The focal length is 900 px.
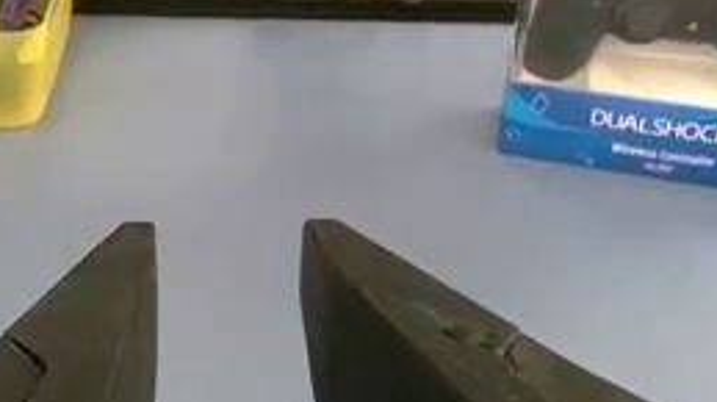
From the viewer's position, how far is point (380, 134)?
0.556 m

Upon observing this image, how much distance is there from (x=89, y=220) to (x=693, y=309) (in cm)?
28.4

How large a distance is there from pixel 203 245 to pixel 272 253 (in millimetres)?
34

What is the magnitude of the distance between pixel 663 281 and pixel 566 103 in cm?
11.9

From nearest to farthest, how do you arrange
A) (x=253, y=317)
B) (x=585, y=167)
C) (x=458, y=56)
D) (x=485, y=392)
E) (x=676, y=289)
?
(x=485, y=392) < (x=253, y=317) < (x=676, y=289) < (x=585, y=167) < (x=458, y=56)

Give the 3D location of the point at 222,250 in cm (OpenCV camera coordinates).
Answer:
(-6.7, 2.4, 44.1)

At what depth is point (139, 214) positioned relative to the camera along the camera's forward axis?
1.505ft

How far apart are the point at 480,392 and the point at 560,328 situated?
359 mm

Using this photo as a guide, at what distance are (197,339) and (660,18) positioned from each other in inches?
11.81

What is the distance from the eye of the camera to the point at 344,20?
2.320 feet

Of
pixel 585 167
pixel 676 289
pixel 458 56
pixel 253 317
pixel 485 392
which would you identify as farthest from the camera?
pixel 458 56

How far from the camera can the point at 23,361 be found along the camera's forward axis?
0.220 ft

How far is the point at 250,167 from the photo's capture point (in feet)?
1.664

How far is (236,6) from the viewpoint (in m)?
0.699

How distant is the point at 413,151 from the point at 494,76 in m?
0.127

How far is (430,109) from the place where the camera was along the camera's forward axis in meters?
0.591

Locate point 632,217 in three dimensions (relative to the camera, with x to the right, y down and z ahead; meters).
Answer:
(0.136, 0.007, 0.503)

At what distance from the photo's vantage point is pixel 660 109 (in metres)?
0.521

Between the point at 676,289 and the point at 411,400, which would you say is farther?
the point at 676,289

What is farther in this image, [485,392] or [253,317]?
[253,317]

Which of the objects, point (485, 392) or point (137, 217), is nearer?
point (485, 392)

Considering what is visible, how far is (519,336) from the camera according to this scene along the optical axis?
8.1cm

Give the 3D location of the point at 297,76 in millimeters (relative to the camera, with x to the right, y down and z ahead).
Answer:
(-43, -86, 616)
